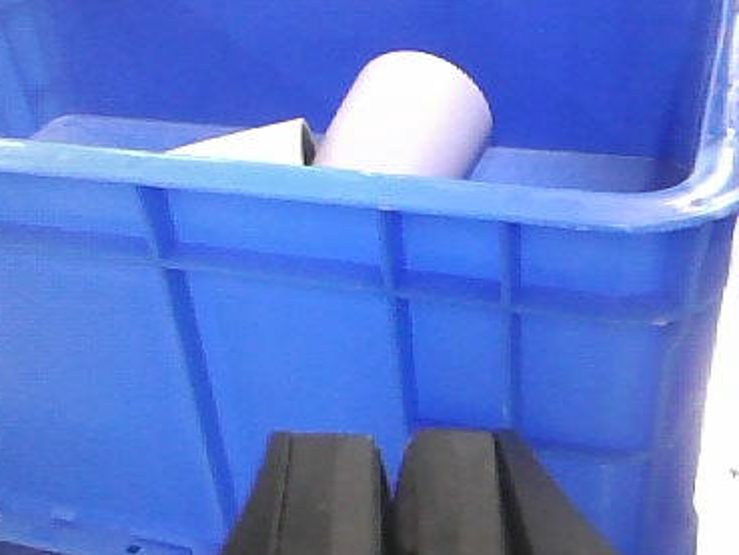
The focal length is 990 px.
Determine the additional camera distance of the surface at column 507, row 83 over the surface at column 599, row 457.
Close to 277mm.
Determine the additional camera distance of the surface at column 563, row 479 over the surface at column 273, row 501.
Close to 170mm.
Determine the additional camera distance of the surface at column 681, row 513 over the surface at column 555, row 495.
Close to 185mm.
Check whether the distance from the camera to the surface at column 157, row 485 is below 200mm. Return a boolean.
False
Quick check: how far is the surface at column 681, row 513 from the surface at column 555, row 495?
It comes to 203mm.
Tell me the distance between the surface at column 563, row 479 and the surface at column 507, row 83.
Around 314mm, point to point.
